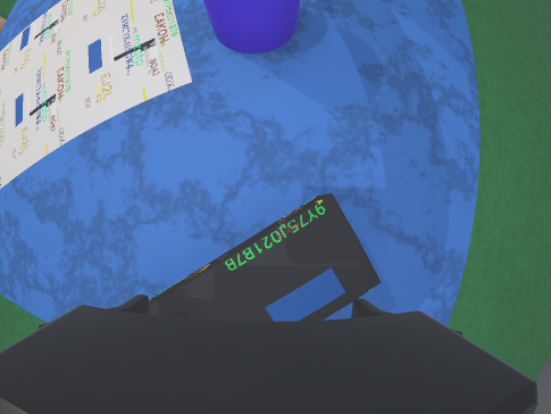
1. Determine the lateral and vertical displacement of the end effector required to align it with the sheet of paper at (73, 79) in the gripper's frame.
16.9 centimeters to the left and 17.8 centimeters up
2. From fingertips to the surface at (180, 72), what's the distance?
approximately 18.2 centimeters
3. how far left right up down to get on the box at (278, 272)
1.5 centimeters to the right and 2.1 centimeters up
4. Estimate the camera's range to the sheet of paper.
approximately 18.0 centimeters
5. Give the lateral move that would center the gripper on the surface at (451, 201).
16.2 centimeters to the right
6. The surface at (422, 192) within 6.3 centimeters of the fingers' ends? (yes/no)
no
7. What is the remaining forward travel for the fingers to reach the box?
approximately 1.4 centimeters
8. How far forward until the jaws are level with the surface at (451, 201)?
approximately 5.1 centimeters
